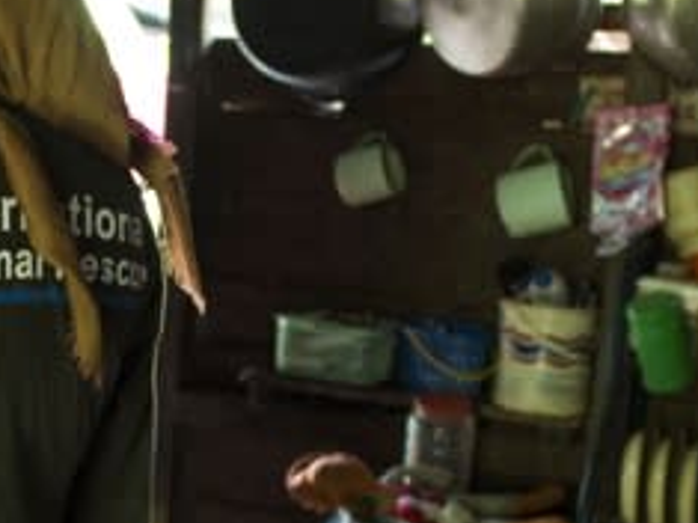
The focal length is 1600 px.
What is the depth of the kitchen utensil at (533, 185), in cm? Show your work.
Endpoints: (534, 143), (534, 237)
Actual span ≈ 20.0 cm
Span in pixels = 237 − 143 = 94 px
Distance from the camera = focal length × actual span ÷ span in pixels = 1600 × 20.0 ÷ 94 = 340.4 cm
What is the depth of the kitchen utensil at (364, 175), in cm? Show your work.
Endpoints: (370, 133), (370, 206)
Actual span ≈ 16.5 cm
Span in pixels = 206 − 133 = 73 px
Distance from the camera = focal length × actual span ÷ span in pixels = 1600 × 16.5 ÷ 73 = 361.6 cm
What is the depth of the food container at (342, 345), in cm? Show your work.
Endpoints: (272, 344), (395, 355)
Actual span ≈ 27.5 cm
Span in pixels = √((395 − 272)² + (355 − 344)²) = 123 px
Distance from the camera = focal length × actual span ÷ span in pixels = 1600 × 27.5 ÷ 123 = 357.7 cm
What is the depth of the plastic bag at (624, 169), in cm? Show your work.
Endpoints: (624, 103), (617, 254)
Actual span ≈ 29.9 cm
Span in pixels = √((624 − 617)² + (254 − 103)²) = 151 px
Distance from the camera = focal length × actual span ÷ span in pixels = 1600 × 29.9 ÷ 151 = 316.8 cm
